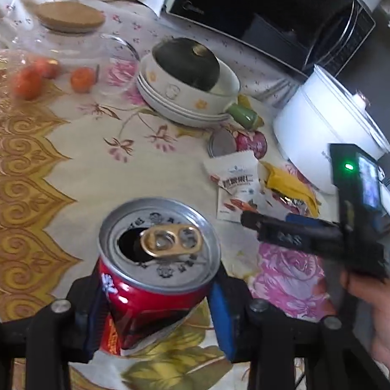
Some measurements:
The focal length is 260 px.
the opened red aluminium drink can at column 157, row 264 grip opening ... 2in
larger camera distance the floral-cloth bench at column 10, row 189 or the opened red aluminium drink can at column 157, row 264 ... The floral-cloth bench
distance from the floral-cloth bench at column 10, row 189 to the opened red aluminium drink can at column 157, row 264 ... 8in
